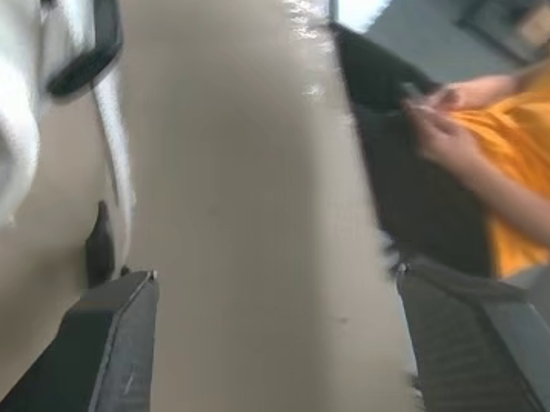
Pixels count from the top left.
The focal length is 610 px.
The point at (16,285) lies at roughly 13 centimeters from the camera.
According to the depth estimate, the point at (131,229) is 16 centimeters from the camera.
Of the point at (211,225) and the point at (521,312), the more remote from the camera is the point at (211,225).
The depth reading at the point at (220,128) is 22 centimeters.
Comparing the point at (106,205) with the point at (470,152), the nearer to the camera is the point at (106,205).
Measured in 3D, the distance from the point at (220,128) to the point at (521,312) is 16 centimeters.
